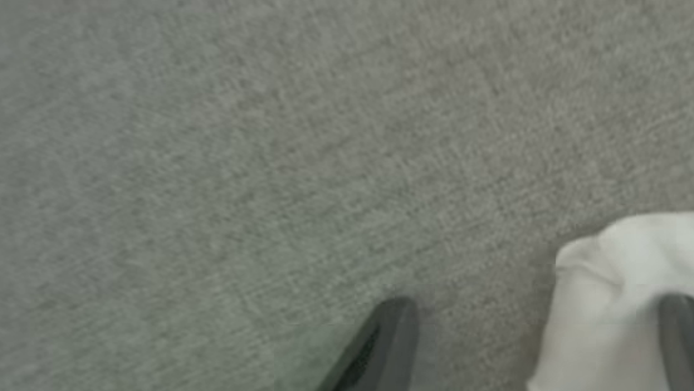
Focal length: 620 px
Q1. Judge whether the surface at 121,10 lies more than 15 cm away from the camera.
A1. nope

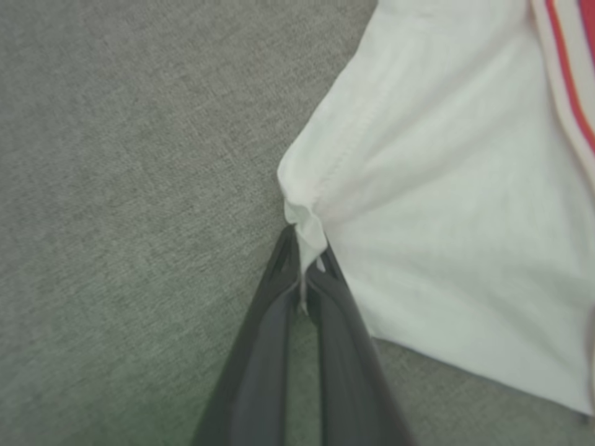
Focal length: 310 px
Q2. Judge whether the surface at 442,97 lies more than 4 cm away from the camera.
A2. yep

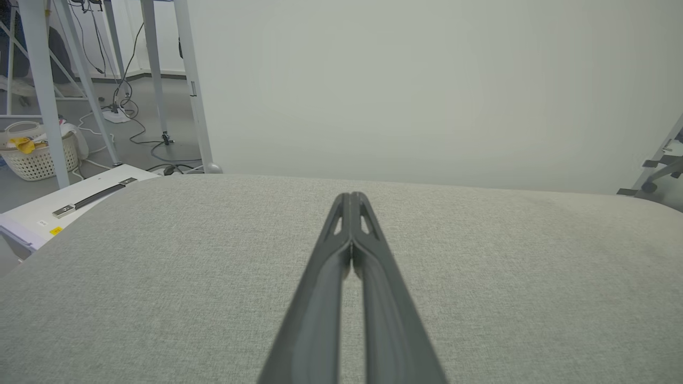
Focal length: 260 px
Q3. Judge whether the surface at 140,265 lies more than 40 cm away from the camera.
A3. nope

